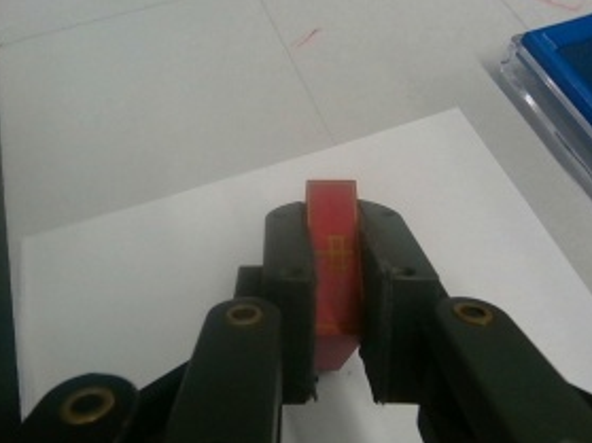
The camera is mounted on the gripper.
Input: Find the distance between the point at (499, 335) and the camera. Use metres. Answer in JSON.
Output: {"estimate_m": 0.066}
Input: Which lies at a shorter distance from the camera: the point at (332, 410) or the point at (51, 128)? Answer in JSON.
Output: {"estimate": "point at (332, 410)"}
Input: What is the distance between the point at (51, 128) and the point at (499, 335), measured point to point? Use metres. Answer in JSON.
Output: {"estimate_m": 0.156}
Input: I want to know how far the point at (287, 302) is from the camera. Use metres. Answer in JSON.
Output: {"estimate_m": 0.077}
Input: What is the true 3D distance from the point at (287, 302) to the point at (285, 367)? Use metres. Answer in JSON.
Output: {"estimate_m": 0.012}
Input: depth of the point at (395, 176)
Use metres. Answer in JSON.
Output: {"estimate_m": 0.150}
Input: In this picture, how far from the camera is the point at (416, 39)? Use metres. Answer in JSON.
Output: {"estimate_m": 0.178}
Input: need distance the point at (416, 39) to the point at (332, 410)
Use metres. Answer in JSON.
Output: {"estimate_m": 0.138}
